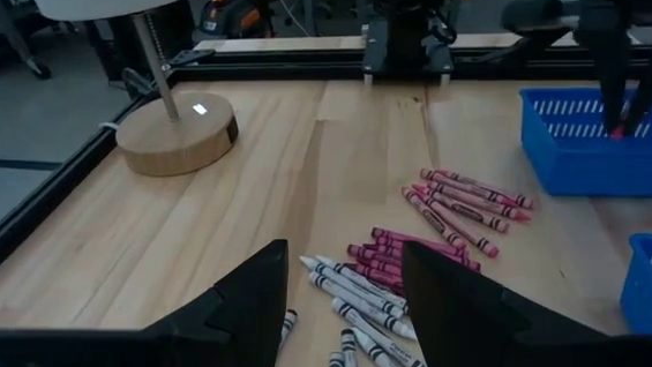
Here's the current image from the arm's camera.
In terms of distance to the camera, which is greater: point (294, 206) or point (81, 366)? Reply in plain English.
Checking point (294, 206) against point (81, 366), the farther from the camera turns out to be point (294, 206).
What depth would a depth sensor at the camera report for point (58, 104) in cm? Reply in plain English.
Measured from the camera, point (58, 104) is 254.1 cm away.
How far does the camera sit from point (554, 51) in cm? Reply in plain English.
Judging by eye, point (554, 51) is 53.7 cm from the camera.
Quick sanity check: point (313, 211) more than 10 cm out from the camera? Yes or no?
yes
